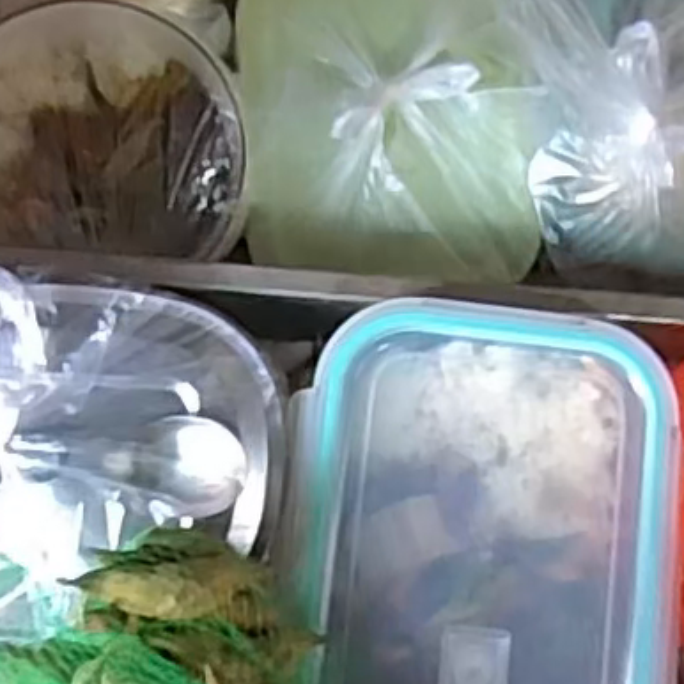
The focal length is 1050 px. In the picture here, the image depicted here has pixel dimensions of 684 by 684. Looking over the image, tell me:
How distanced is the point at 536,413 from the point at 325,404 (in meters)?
0.094

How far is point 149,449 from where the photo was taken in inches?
16.12

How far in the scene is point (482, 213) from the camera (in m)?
0.524

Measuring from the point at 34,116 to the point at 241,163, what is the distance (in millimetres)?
104

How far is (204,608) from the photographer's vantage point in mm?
365

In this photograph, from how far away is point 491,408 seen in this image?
446 millimetres

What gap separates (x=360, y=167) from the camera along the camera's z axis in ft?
1.642

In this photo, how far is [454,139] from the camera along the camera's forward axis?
514 millimetres

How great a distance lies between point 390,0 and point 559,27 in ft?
0.358

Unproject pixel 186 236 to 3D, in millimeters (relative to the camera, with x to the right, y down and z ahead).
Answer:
(-75, -52, 518)

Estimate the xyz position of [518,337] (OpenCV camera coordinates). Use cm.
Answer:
(7.3, -0.2, 43.0)

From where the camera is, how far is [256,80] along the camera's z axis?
52.3 centimetres

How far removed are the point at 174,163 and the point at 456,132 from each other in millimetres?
138

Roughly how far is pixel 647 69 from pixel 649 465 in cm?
19.1

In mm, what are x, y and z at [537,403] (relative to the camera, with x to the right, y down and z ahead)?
(84, 26, 448)

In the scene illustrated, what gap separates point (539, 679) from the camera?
424 mm

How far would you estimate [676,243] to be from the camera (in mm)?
521
